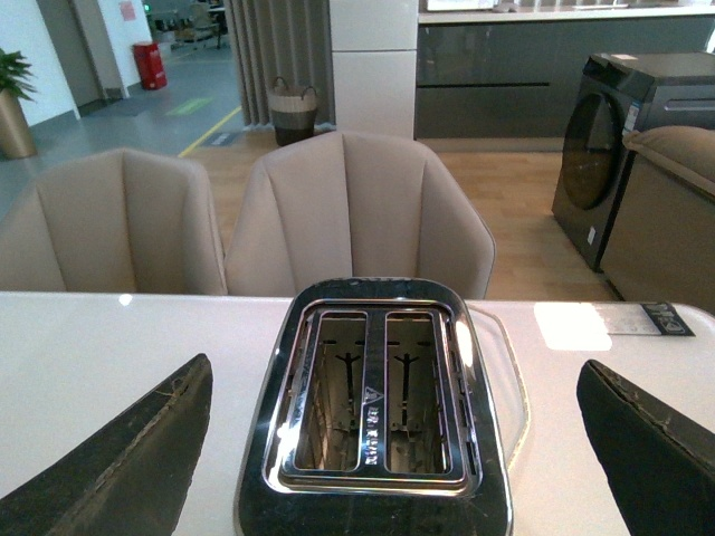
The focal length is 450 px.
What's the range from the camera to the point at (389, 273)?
It's roughly 0.91 meters from the lens.
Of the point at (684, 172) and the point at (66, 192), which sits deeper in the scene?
The point at (684, 172) is further.
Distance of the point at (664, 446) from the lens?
About 0.07 meters.
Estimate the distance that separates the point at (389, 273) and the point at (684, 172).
Best guess: 1.13 meters.
